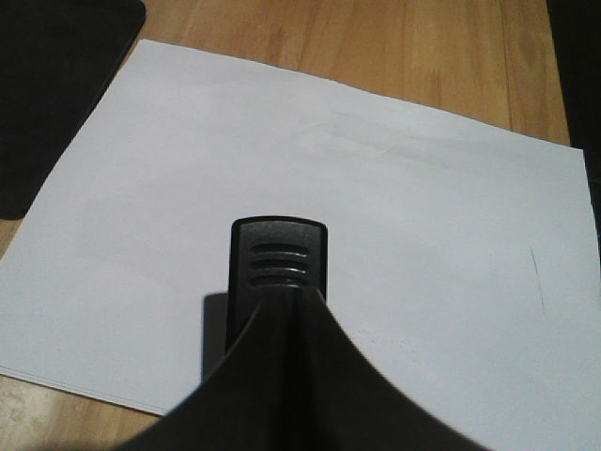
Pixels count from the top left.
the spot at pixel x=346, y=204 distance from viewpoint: 258 millimetres
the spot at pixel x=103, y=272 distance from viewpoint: 222 millimetres
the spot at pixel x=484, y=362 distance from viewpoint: 224 millimetres
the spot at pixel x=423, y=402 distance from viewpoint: 213 millimetres
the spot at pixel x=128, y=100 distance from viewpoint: 275 millimetres
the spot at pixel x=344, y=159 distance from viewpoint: 273 millimetres
